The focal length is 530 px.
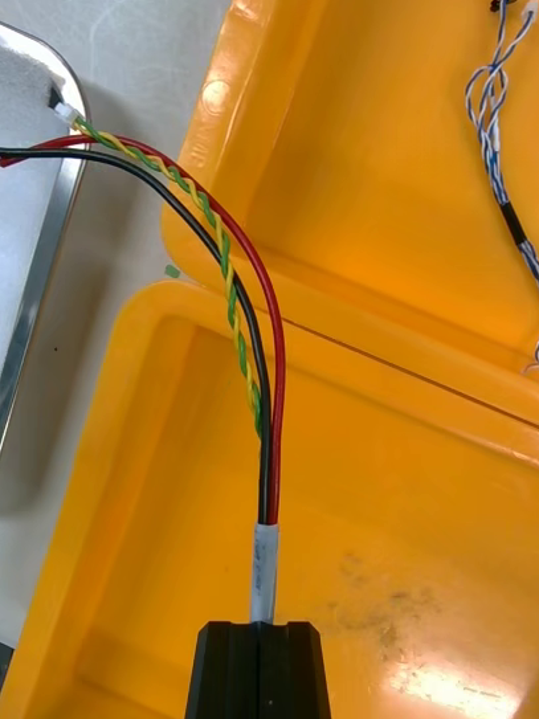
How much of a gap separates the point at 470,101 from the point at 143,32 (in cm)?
15.5

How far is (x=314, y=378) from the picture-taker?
0.271m

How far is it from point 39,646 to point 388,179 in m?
0.286

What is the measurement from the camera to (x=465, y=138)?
9.42 inches

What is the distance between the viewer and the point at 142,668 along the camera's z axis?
0.326 meters

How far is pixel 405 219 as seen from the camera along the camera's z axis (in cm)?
25.0

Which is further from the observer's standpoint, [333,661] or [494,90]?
[333,661]

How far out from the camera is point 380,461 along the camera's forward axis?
0.904 ft

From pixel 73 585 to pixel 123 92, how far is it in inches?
9.57

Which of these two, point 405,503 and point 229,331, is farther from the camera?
point 405,503

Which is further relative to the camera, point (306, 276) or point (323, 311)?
point (306, 276)

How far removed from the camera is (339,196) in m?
0.252

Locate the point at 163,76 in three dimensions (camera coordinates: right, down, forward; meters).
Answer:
(-0.051, -0.136, 0.254)

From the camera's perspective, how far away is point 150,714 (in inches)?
12.98

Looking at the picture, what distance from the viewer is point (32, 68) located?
0.228 meters

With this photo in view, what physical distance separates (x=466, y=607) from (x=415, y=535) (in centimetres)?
5.3

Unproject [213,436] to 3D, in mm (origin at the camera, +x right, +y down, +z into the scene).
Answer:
(-31, 42, 285)
